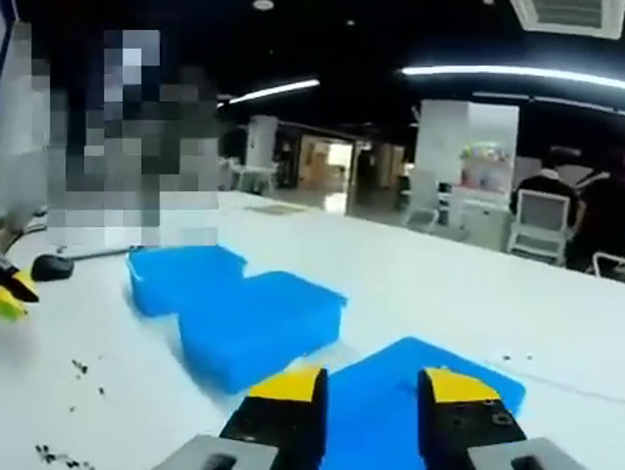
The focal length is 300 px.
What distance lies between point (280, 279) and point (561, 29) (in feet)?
9.249

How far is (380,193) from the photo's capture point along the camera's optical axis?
4355 mm

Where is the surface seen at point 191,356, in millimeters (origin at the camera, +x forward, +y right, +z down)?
(272, -127, 121)

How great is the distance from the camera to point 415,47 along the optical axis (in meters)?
2.908

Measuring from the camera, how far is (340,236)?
2.795 feet

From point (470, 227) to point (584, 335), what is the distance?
9.377ft

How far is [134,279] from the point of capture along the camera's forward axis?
1.121 ft

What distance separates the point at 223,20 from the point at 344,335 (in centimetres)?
379.3

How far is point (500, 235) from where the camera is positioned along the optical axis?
8.562 ft

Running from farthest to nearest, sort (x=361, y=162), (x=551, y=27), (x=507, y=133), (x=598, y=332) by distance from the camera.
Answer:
1. (x=361, y=162)
2. (x=507, y=133)
3. (x=551, y=27)
4. (x=598, y=332)

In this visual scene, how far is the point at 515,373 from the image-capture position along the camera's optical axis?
25.2 cm

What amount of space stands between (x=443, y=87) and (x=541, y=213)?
286.2 cm

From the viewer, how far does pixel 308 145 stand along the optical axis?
14.836 ft

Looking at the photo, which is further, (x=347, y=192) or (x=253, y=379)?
(x=347, y=192)

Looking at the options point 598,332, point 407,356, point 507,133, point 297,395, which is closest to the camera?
point 297,395

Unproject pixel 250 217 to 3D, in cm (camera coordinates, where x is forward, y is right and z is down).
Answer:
(101.4, -21.3, -5.7)

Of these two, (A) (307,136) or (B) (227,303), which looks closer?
(B) (227,303)

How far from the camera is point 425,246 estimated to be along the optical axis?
80.1cm

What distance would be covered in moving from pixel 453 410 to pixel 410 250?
713 millimetres

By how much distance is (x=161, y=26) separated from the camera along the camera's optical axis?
280.4cm

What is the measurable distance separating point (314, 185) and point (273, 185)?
66.8 centimetres

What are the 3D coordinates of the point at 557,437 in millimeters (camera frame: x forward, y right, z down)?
(149, 197, 183)

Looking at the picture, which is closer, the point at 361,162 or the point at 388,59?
the point at 388,59
